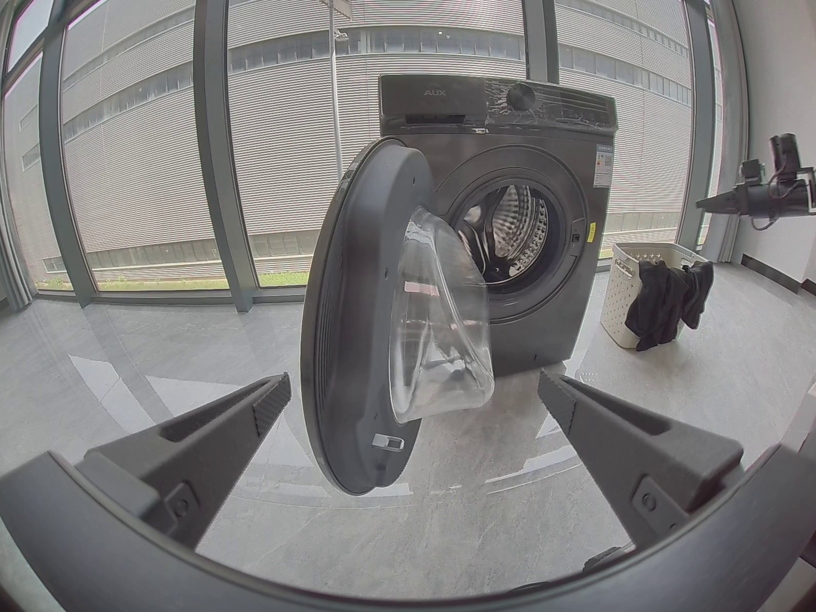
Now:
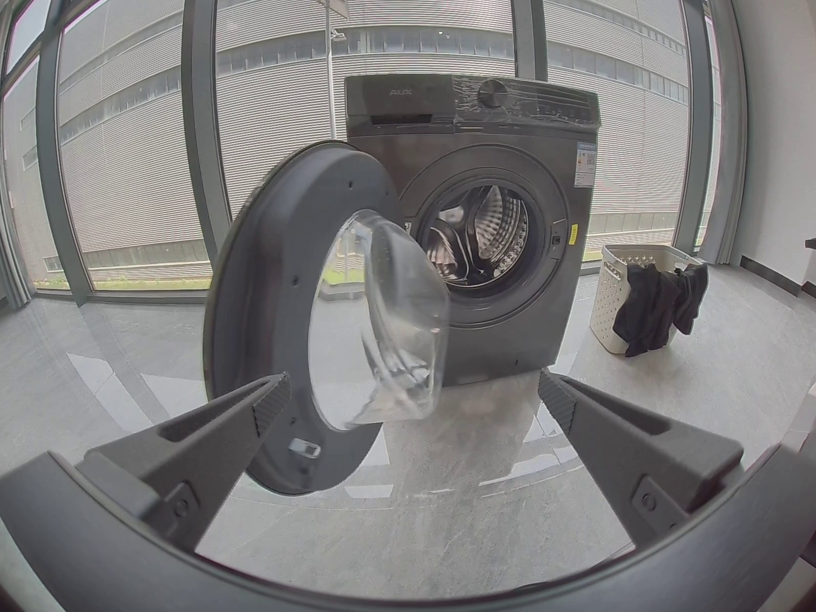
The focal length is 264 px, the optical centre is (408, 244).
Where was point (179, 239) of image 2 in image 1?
[181, 239]
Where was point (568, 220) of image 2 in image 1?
[587, 219]
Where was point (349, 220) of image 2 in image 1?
[412, 215]
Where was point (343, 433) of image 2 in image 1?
[401, 428]
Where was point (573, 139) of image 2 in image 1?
[593, 141]
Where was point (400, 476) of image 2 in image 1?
[429, 471]
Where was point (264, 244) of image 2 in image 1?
[360, 236]
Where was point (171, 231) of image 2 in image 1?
[173, 231]
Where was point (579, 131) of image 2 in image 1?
[599, 134]
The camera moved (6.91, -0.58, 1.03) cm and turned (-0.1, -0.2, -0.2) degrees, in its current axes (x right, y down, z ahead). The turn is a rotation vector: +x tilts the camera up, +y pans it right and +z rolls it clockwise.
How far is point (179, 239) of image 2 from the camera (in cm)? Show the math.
In image 1: (181, 239)
Lens distortion: too large to triangulate
Depth ≈ 115.9 cm
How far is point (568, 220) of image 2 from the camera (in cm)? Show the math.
In image 1: (587, 219)
Lens distortion: too large to triangulate
Depth ≈ 59.4 cm
